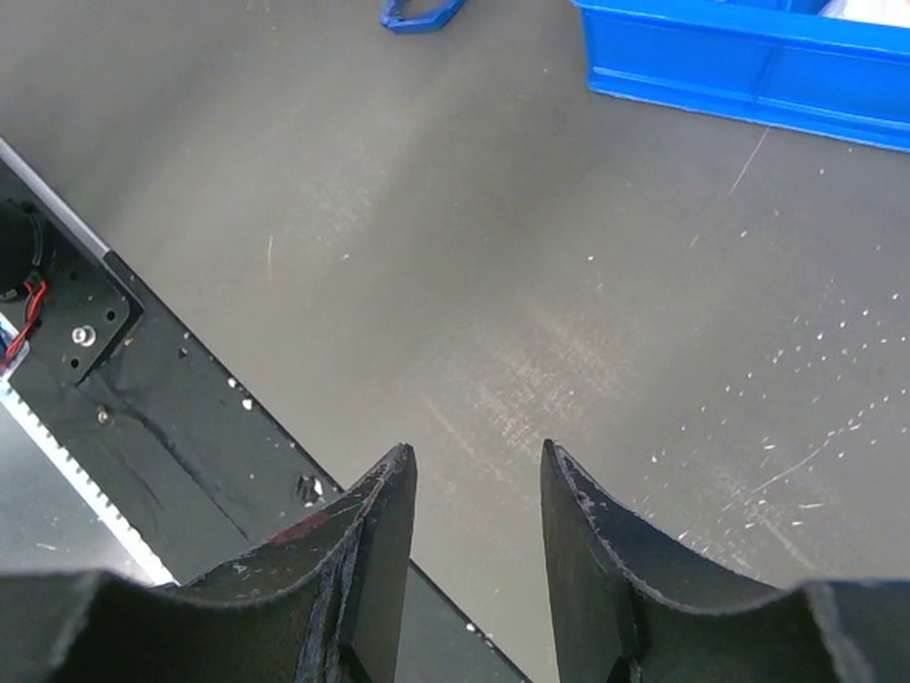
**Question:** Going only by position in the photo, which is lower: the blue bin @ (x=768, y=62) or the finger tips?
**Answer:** the finger tips

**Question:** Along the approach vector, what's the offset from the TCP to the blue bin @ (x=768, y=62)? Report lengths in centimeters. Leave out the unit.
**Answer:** 18.5

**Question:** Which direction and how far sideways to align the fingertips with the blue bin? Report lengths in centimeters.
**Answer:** 12.2 right

